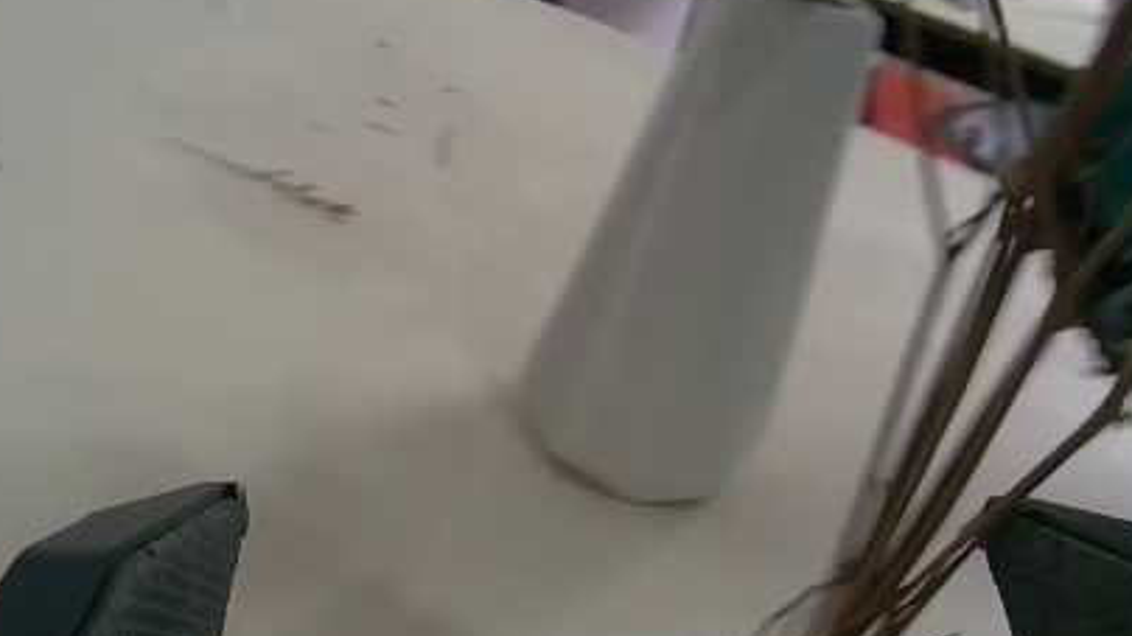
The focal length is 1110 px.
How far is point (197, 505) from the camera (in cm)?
9.3
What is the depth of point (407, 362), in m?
0.35
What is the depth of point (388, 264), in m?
0.40
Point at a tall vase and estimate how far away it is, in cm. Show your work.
Position in the image: (657, 365)
Endpoints: (602, 485), (831, 4)
Span in pixels = √((831 - 602)² + (485 - 4)²) = 533 px
Actual span ≈ 13.7 cm
Depth = focal length × actual span / span in pixels = 1110 × 13.7 / 533 = 28.5 cm
